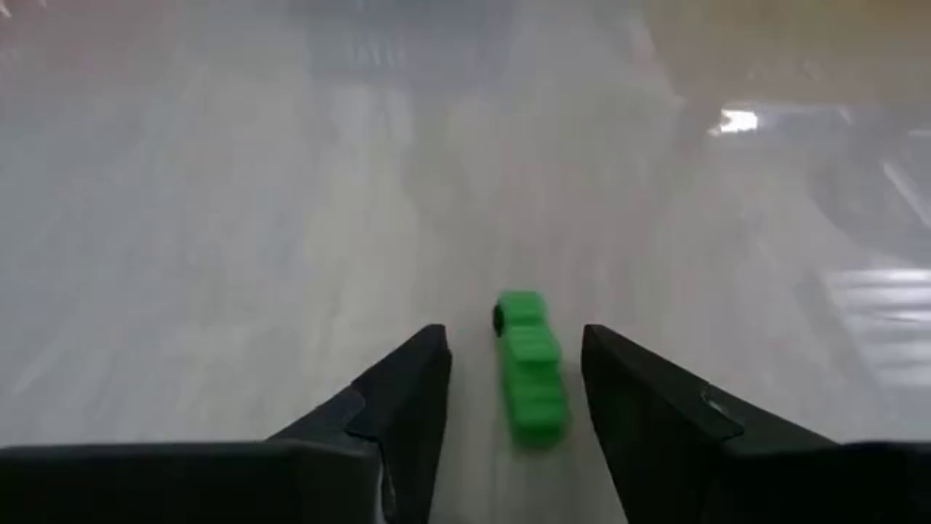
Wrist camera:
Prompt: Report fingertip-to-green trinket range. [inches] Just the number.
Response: 0.4

